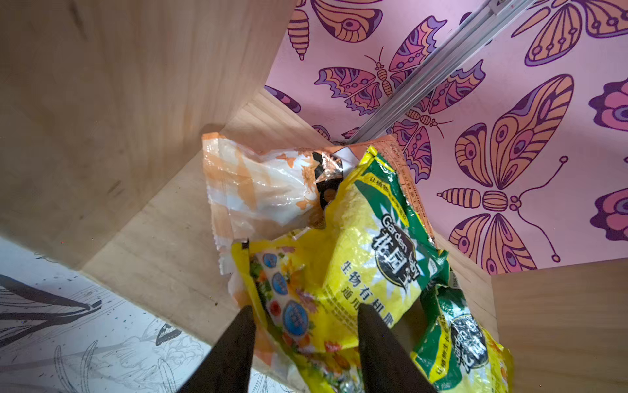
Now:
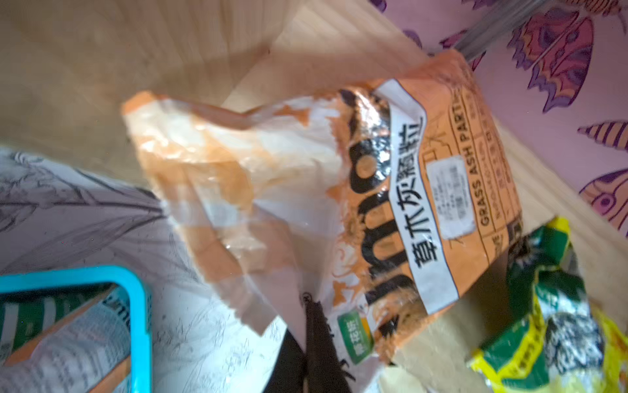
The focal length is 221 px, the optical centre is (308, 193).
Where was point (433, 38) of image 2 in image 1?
[337, 131]
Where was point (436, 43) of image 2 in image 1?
[339, 134]
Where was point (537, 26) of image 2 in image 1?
[399, 129]
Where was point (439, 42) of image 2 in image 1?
[341, 134]
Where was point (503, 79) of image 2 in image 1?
hidden
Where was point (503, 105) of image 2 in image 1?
hidden
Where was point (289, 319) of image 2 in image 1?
moved
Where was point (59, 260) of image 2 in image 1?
out of view
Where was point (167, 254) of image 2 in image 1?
[48, 379]
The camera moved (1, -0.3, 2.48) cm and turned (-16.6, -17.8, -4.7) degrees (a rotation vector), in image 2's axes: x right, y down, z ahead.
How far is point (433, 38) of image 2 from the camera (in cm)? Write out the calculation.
In image 1: (337, 131)
Lens distortion: small, but non-square pixels can throw off triangulation
Estimated depth ≈ 44.9 cm
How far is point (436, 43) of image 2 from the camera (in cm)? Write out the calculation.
In image 1: (339, 134)
Lens distortion: small, but non-square pixels can throw off triangulation
Estimated depth ≈ 46.2 cm
